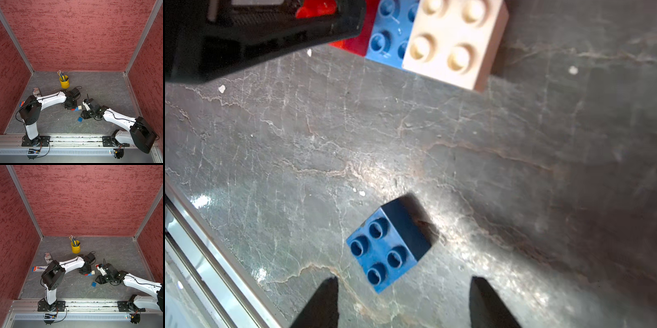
fingertip-to-small blue brick at (388, 246) distance - 1.9 inches
